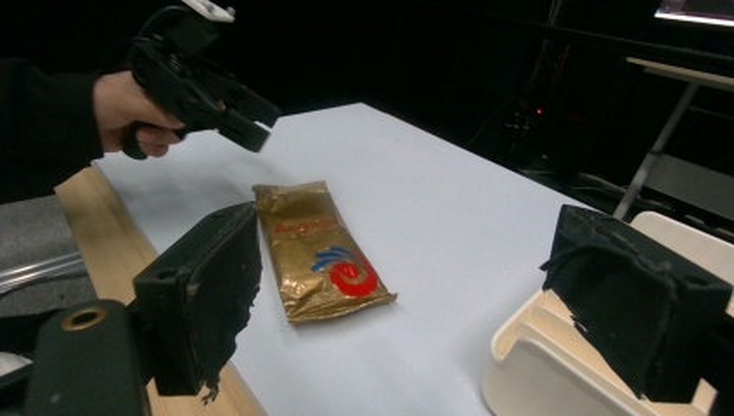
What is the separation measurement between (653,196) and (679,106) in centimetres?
67.7

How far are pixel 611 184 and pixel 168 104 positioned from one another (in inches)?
87.89

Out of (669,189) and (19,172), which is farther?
(669,189)

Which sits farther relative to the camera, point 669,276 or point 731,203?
point 731,203

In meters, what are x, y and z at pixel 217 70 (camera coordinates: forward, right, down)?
(0.368, -0.146, -0.135)

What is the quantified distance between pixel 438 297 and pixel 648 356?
28.7 centimetres

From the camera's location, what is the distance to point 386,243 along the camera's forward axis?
40.9 centimetres

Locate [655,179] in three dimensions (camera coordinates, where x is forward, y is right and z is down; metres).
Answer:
(1.513, 1.171, -0.114)

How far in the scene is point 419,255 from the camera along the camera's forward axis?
398mm

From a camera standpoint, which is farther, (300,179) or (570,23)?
(570,23)

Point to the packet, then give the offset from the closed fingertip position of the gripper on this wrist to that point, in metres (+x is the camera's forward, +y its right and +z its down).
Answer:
(321, 252), offset (0.231, -0.050, 0.034)

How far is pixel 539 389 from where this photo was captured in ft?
0.694

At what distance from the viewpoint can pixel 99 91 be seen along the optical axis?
1.076 feet

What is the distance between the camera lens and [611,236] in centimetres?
7.8

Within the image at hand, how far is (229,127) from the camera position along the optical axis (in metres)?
0.325

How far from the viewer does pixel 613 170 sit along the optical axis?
6.466 feet

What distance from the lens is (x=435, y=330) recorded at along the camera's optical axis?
31.6cm

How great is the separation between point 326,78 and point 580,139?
128.1 centimetres
